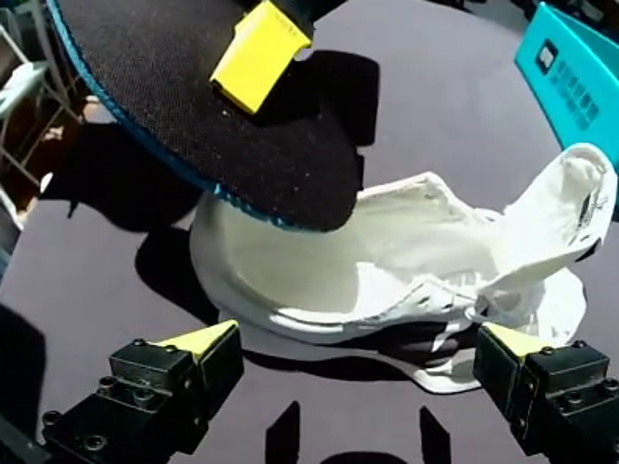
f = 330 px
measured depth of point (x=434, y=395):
20.7 centimeters
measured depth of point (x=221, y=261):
15.1 centimeters
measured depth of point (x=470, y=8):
227.4 centimeters
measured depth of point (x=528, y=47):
43.6 centimeters
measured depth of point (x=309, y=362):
22.0 centimeters
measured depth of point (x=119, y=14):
7.9 centimeters
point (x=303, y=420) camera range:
19.8 centimeters
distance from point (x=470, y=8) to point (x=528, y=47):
273.3 centimeters
